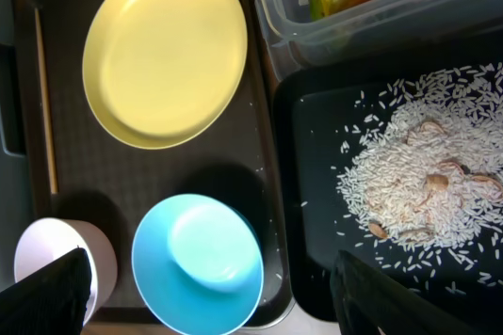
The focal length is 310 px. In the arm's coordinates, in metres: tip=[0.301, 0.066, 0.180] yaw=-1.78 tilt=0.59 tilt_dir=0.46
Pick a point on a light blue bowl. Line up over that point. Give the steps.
Light blue bowl: pixel (196, 250)
Where the gripper would land: (288, 211)
Offset right in the image ~ -0.089 m
Offset up in the image ~ -0.044 m
Image right, in the arm's axes = (cos(yaw), sin(yaw)) = (cos(-1.78), sin(-1.78)) = (-0.208, -0.978)
Image up, in the arm's axes = (-sin(yaw), cos(yaw)) = (0.978, -0.208)
Move = offset right * image right + offset up * image up = -0.089 * (-0.208, -0.978) + (-0.044) * (0.978, -0.208) = (-0.025, 0.096) m
Target = tip + move = (0.301, 0.066) + (-0.025, 0.096) = (0.276, 0.162) m
Length of the move = sqrt((-0.025)**2 + 0.096**2) = 0.099 m
Already lined up (within 0.02 m)? 0.099 >= 0.02, so no
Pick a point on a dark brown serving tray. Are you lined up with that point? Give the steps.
Dark brown serving tray: pixel (117, 178)
Where the gripper would land: (288, 211)
Offset right in the image ~ -0.187 m
Offset up in the image ~ 0.025 m
Image right, in the arm's axes = (cos(yaw), sin(yaw)) = (cos(-1.78), sin(-1.78)) = (-0.208, -0.978)
Image up, in the arm's axes = (-sin(yaw), cos(yaw)) = (0.978, -0.208)
Move = offset right * image right + offset up * image up = -0.187 * (-0.208, -0.978) + 0.025 * (0.978, -0.208) = (0.063, 0.178) m
Target = tip + move = (0.301, 0.066) + (0.063, 0.178) = (0.364, 0.244) m
Length of the move = sqrt(0.063**2 + 0.178**2) = 0.189 m
Lined up (within 0.02 m)? 0.189 >= 0.02, so no
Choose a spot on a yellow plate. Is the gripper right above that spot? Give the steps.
Yellow plate: pixel (167, 43)
Where the gripper would land: (288, 211)
Offset right in the image ~ -0.122 m
Offset up in the image ~ 0.164 m
Image right, in the arm's axes = (cos(yaw), sin(yaw)) = (cos(-1.78), sin(-1.78)) = (-0.208, -0.978)
Image up, in the arm's axes = (-sin(yaw), cos(yaw)) = (0.978, -0.208)
Move = offset right * image right + offset up * image up = -0.122 * (-0.208, -0.978) + 0.164 * (0.978, -0.208) = (0.186, 0.085) m
Target = tip + move = (0.301, 0.066) + (0.186, 0.085) = (0.487, 0.151) m
Length of the move = sqrt(0.186**2 + 0.085**2) = 0.205 m
Lined up (within 0.02 m)? 0.205 >= 0.02, so no
